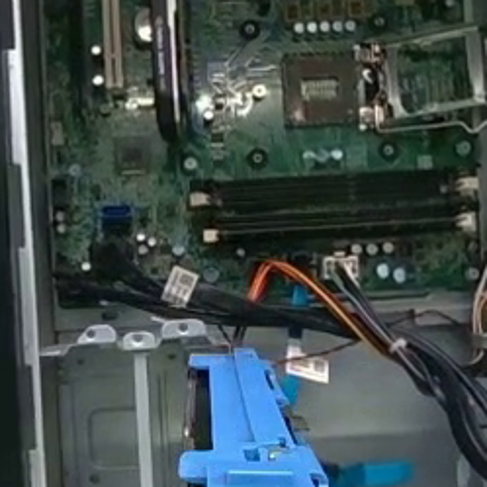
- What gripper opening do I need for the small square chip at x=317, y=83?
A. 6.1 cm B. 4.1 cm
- B
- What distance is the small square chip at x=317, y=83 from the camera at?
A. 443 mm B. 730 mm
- A
